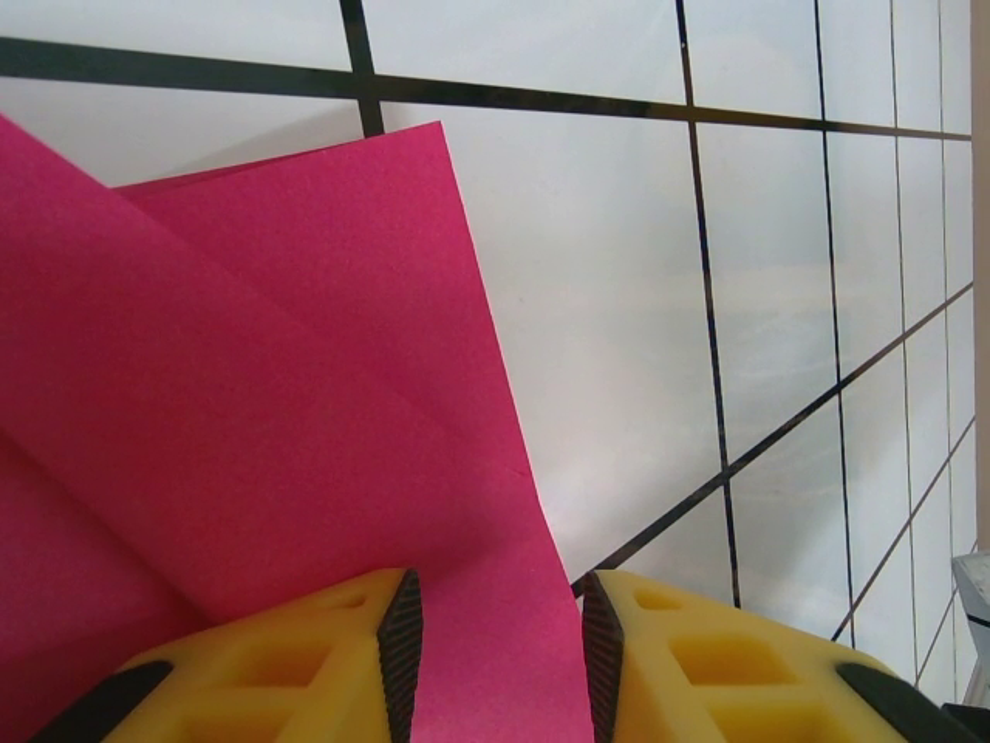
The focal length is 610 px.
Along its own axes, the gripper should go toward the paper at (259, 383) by 3.1 cm left and 3.6 cm up.
